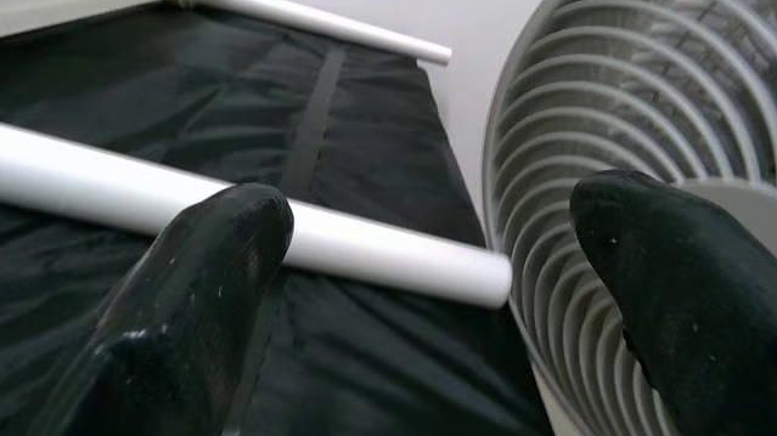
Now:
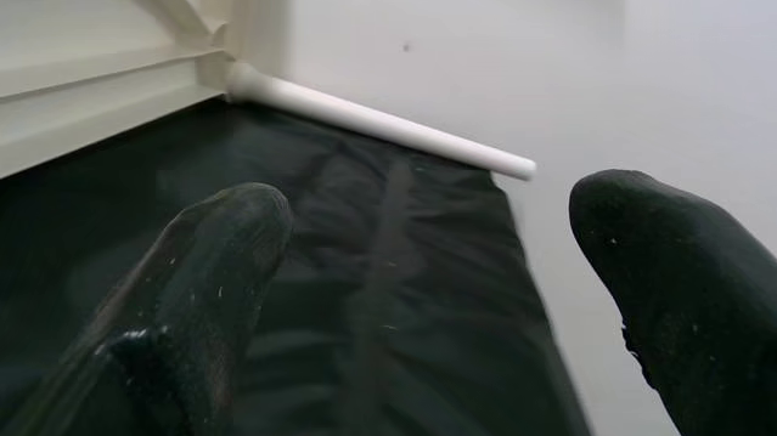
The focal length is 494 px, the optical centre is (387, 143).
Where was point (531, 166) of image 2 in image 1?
[448, 53]
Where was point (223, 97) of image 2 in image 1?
[175, 0]
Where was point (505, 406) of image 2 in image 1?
[400, 152]
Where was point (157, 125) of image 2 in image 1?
[123, 17]
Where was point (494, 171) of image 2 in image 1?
[418, 58]
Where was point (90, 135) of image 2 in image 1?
[71, 14]
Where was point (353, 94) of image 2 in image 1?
out of view
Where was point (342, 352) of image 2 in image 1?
[291, 129]
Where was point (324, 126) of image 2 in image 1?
[269, 24]
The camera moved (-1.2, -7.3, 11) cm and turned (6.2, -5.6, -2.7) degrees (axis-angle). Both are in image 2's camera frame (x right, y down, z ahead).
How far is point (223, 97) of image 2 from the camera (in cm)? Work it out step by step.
In image 1: (175, 0)
Lens distortion: small
With the camera's turn undone = (175, 0) rotated by (-6.2, 5.6, 2.7) degrees = (240, 52)
Disparity in y = 52 − 97 = -45 px
Pixels from centre = 52 − 143 = -91 px
Depth = (focal length × move down − pixels from centre × move ahead) ÷ disparity = (494 × (-7.3) − (-91) × 11) ÷ (-45) = (-3606.2 − (-1001)) ÷ (-45) = -2605.2 ÷ (-45) = 57.9 cm
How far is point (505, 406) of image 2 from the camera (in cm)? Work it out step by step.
In image 1: (400, 152)
Lens distortion: small
With the camera's turn undone = (400, 152) rotated by (-6.2, 5.6, 2.7) degrees = (447, 208)
Disparity in y = 208 − 406 = -198 px
Pixels from centre = 208 − 143 = 65 px
Depth = (focal length × move down − pixels from centre × move ahead) ÷ disparity = (494 × (-7.3) − 65 × 11) ÷ (-198) = (-3606.2 − 715) ÷ (-198) = -4321.2 ÷ (-198) = 21.8 cm
